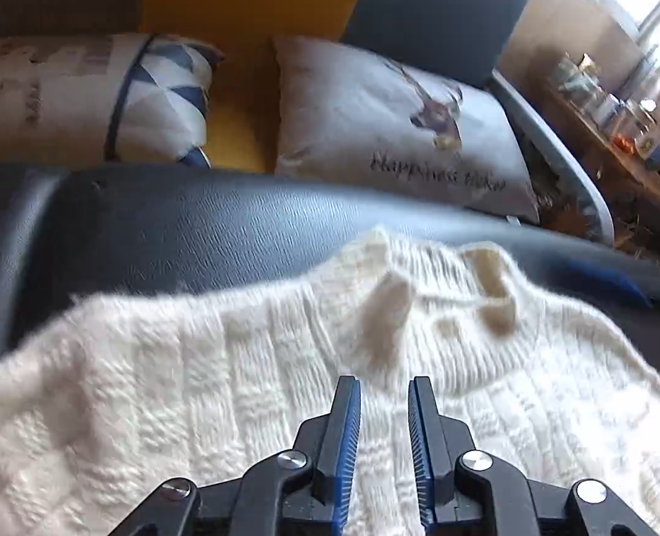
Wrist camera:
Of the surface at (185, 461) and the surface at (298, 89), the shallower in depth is the surface at (185, 461).
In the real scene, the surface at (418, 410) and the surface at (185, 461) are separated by 9.1 centimeters, point to point.
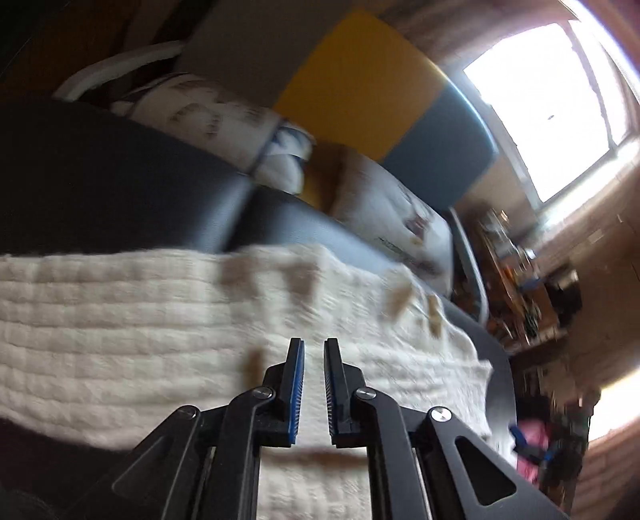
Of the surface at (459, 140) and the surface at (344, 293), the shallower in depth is the surface at (344, 293).
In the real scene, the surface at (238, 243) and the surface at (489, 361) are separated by 60.0 centimeters, point to point.
